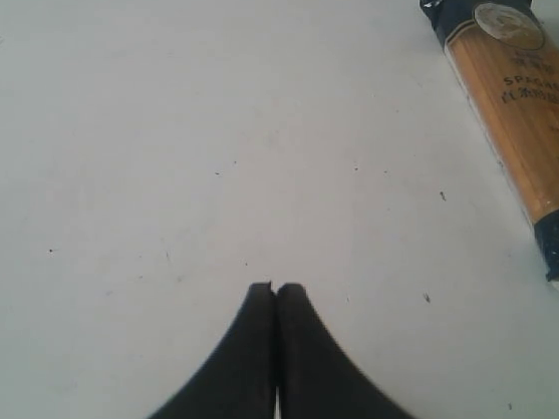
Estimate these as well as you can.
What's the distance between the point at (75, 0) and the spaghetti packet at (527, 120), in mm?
402 mm

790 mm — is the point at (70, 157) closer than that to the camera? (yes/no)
Yes

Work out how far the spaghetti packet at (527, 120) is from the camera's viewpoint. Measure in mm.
311 mm

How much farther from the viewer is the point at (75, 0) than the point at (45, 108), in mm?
106 mm

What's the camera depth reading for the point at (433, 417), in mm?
219 mm

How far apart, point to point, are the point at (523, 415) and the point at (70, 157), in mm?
287 mm

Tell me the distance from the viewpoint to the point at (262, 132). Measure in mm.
341 mm

